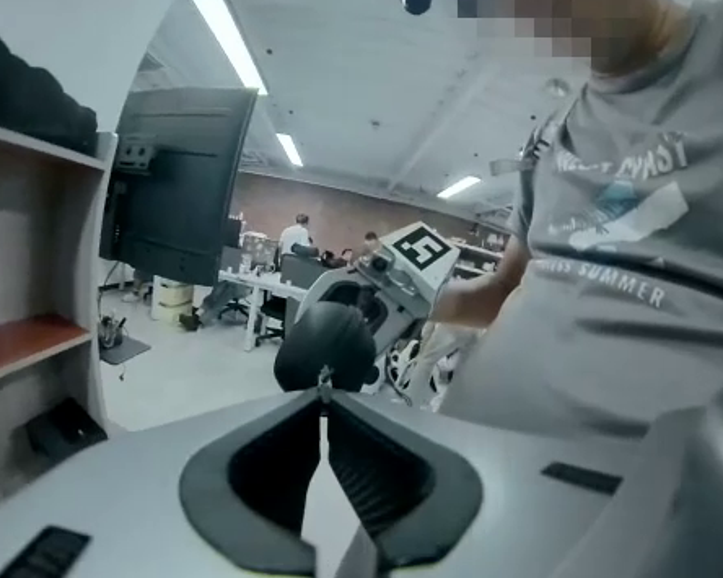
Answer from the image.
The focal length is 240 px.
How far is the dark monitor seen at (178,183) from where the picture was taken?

25.4 in

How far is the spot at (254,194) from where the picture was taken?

163.2 in

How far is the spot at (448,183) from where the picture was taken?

164.2 in

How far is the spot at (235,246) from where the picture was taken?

86.0 in

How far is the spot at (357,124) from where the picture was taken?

112.1 in

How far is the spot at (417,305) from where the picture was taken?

10.7 in

